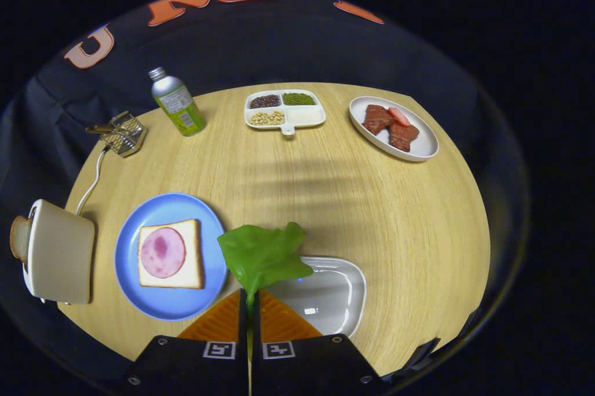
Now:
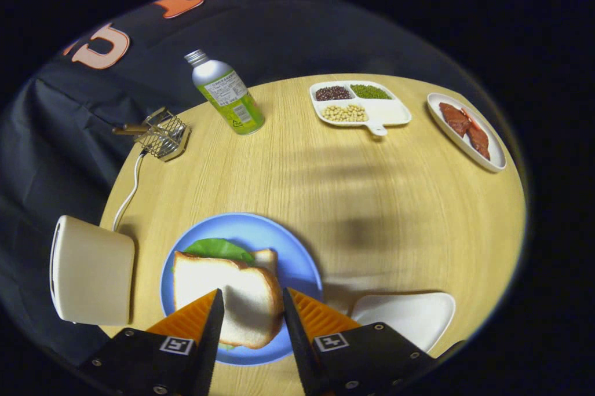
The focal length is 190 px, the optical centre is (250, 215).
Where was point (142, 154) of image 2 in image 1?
[105, 150]
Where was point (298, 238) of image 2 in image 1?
[216, 213]
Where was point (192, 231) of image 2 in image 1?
[139, 210]
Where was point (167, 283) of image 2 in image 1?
[120, 252]
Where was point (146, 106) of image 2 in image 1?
[113, 106]
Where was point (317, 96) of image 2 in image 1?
[251, 105]
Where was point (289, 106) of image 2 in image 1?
[228, 112]
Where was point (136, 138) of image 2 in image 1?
[102, 136]
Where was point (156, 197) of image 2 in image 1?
[113, 187]
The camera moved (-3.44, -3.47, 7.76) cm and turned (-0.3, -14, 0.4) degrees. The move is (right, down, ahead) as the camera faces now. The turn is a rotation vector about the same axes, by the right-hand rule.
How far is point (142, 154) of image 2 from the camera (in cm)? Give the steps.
In image 1: (105, 150)
Lens distortion: too large to triangulate
Estimated depth ≈ 48.1 cm
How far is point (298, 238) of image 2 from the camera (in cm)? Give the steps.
In image 1: (216, 213)
Lens distortion: small
Corrected for the turn = (216, 213) rotated by (0.3, 14, -0.4) degrees = (263, 212)
Shift in x = 263 - 298 = -35 px
Pixels from centre = 263 - 250 = 13 px
Depth = (focal length × move right - pixels from centre × move ahead) / shift = (190 × (-3.44) - 13 × 7.76) / (-35) = (-653.6 - 100.88) / (-35) = -754.48 / (-35) = 21.6 cm
